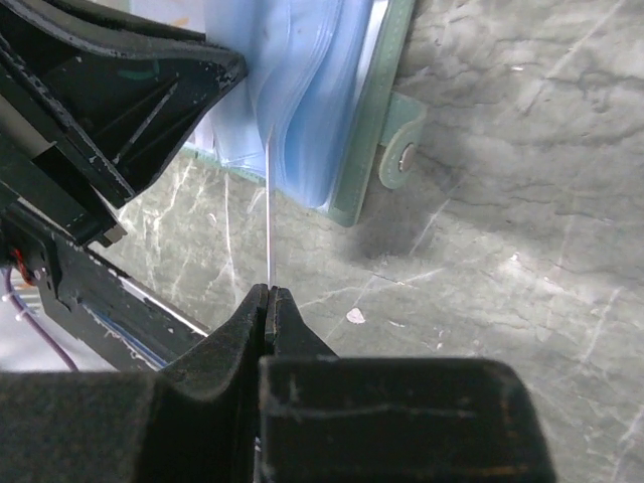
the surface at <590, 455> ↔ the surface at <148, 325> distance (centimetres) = 30
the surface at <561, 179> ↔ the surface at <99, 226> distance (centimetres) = 17
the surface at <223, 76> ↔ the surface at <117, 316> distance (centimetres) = 27
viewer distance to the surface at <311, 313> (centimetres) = 24
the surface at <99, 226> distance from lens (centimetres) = 16
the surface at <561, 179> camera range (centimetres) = 15
